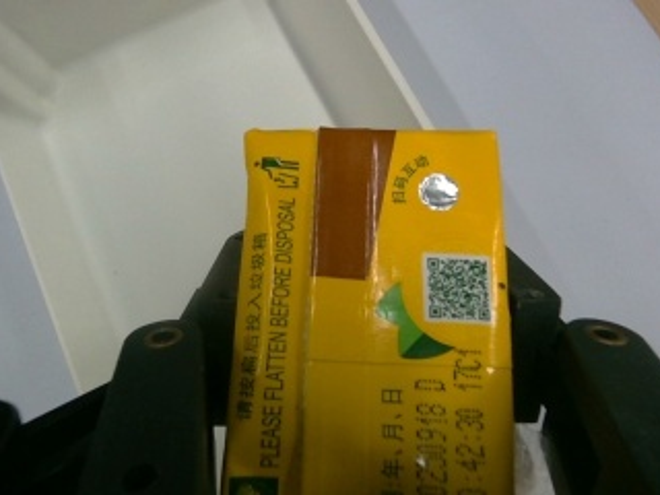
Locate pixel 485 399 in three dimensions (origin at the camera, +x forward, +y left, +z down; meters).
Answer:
(0.069, -0.024, 0.024)

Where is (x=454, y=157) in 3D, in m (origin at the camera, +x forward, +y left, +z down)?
(0.078, -0.022, -0.016)

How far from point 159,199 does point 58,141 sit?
80 mm

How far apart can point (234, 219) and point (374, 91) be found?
11.1 cm

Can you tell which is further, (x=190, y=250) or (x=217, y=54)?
(x=217, y=54)

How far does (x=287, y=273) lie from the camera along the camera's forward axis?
7.6cm

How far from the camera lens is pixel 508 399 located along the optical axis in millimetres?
69

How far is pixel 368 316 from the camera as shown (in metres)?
0.073

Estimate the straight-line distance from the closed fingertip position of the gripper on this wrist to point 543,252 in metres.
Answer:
0.186

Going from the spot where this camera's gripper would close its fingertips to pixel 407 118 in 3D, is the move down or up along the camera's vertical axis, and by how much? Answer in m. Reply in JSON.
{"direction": "up", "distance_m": 0.064}

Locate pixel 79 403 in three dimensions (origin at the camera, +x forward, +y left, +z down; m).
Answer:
(0.068, 0.038, 0.024)

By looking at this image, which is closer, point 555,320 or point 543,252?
point 555,320

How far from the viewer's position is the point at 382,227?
3.00 inches

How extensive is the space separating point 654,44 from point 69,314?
0.390 metres

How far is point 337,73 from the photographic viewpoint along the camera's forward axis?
0.898ft

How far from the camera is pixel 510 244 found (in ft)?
0.856

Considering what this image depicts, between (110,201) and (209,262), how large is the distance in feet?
0.246

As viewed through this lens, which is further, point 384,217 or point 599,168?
point 599,168

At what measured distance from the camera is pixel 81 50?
0.937ft

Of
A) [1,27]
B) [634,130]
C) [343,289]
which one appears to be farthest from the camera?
[634,130]

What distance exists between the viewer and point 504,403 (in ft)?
0.227

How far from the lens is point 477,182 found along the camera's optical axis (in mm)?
77

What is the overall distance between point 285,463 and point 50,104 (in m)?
0.304

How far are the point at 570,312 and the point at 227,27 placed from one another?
27.6 centimetres

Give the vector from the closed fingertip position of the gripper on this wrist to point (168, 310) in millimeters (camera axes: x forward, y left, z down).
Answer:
(148, 103, 30)

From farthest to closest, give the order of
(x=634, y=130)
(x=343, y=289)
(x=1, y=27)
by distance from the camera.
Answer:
1. (x=634, y=130)
2. (x=1, y=27)
3. (x=343, y=289)

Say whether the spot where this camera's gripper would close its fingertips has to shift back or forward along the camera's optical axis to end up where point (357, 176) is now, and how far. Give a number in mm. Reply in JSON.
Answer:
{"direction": "back", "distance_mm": 34}
